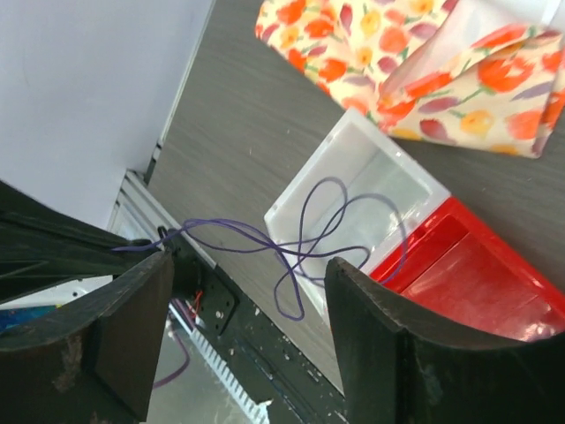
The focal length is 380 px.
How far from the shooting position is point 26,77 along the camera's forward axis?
56.3cm

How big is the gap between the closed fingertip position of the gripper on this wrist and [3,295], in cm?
12.6

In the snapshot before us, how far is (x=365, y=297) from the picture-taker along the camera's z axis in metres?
0.099

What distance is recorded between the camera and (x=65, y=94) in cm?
61.5

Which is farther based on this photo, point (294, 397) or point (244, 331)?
point (244, 331)

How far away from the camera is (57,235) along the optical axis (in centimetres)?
16.4

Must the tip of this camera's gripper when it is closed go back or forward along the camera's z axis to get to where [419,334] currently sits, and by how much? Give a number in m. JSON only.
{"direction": "back", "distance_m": 0.077}

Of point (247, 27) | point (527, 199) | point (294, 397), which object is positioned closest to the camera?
point (527, 199)

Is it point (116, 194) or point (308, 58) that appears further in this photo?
point (116, 194)

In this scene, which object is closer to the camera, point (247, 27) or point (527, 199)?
point (527, 199)

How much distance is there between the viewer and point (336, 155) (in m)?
0.374

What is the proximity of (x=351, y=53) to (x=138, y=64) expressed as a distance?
42.4cm

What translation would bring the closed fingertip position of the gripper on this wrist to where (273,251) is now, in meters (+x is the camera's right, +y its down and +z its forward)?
(0.001, 0.031, 0.346)

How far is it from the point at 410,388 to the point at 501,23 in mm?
356

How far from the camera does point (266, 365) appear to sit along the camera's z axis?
48.1cm

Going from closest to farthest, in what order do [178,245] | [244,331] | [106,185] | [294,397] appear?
[294,397]
[244,331]
[178,245]
[106,185]

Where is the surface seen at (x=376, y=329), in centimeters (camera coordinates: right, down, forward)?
(2.1, 2.6, 8.7)

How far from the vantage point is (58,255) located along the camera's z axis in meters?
0.163

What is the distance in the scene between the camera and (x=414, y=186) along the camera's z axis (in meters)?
0.383

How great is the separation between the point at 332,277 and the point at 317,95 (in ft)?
1.244

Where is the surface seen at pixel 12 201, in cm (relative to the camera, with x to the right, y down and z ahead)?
(-11.4, -0.4, 15.3)

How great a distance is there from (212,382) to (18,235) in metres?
0.458

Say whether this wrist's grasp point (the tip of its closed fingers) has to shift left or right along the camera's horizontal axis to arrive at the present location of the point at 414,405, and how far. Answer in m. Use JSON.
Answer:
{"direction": "right", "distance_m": 0.037}

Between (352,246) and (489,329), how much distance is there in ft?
0.480

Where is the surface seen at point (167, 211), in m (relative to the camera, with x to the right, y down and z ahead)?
(-0.204, -0.001, 0.662)

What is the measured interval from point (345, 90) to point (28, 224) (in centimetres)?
34.4

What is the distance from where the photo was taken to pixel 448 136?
34.8 centimetres
